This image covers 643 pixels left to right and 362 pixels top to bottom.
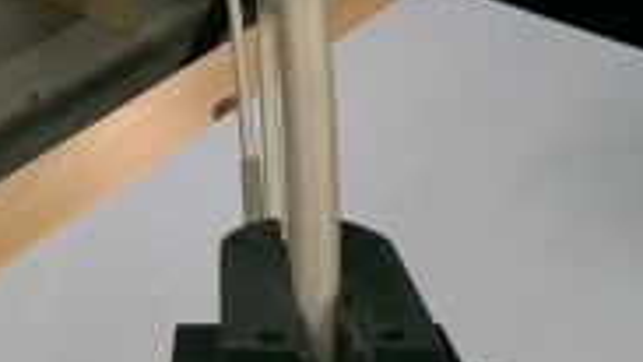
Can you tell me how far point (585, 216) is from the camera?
516mm

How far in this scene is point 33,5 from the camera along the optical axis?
193.6 centimetres

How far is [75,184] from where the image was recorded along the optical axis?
55.5cm

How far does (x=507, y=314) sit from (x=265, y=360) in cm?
39.4

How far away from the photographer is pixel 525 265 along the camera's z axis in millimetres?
480

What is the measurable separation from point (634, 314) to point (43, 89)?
146.9 cm

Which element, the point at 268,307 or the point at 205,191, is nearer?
the point at 268,307

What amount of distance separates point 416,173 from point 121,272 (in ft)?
0.703

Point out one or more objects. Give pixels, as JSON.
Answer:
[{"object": "hanger", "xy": [310, 82]}]

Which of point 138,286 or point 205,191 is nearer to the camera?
point 138,286

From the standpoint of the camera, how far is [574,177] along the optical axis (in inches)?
21.38

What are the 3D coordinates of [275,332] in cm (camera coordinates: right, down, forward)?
(-0.5, 1.6, 8.2)

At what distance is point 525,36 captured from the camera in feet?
2.224

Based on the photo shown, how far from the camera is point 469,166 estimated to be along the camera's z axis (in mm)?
549

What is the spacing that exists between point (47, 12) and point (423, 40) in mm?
1494

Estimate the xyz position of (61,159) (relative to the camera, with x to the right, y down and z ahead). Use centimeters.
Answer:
(-20.3, -1.7, 57.6)

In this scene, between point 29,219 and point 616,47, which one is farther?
point 616,47

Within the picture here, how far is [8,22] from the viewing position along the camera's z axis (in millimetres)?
1868
